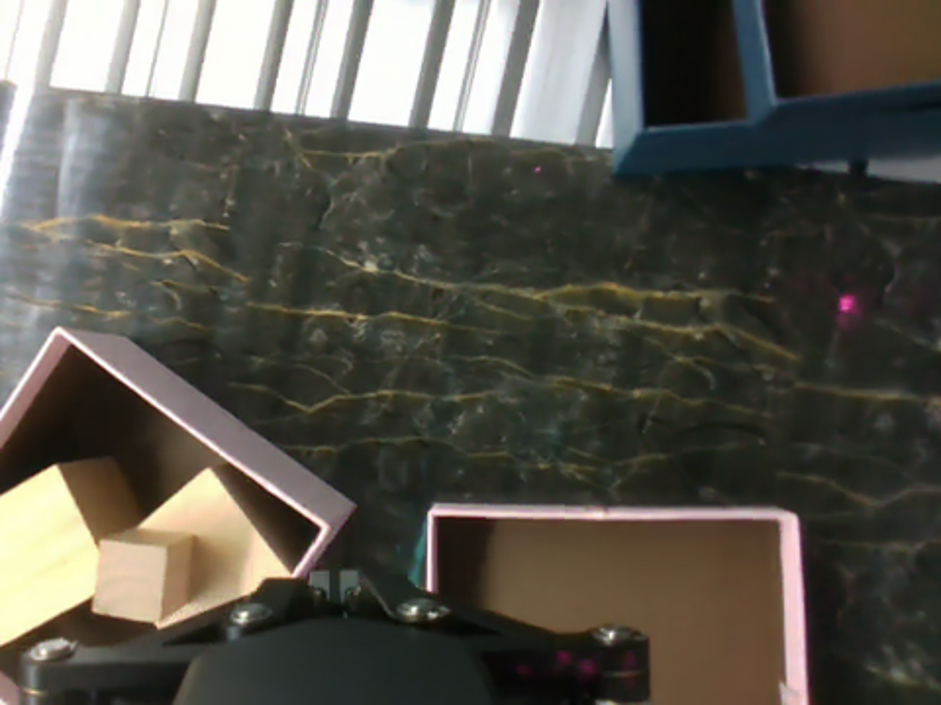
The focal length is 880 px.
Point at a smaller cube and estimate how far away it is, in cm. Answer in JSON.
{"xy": [144, 576], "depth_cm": 35.1}
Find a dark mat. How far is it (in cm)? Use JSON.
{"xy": [502, 353], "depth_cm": 42.4}
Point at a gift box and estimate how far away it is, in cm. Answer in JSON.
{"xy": [789, 527], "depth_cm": 38.0}
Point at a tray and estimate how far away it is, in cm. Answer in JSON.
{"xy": [610, 608], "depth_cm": 40.7}
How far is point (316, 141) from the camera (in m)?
0.443
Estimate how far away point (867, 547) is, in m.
0.396
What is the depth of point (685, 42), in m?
0.416
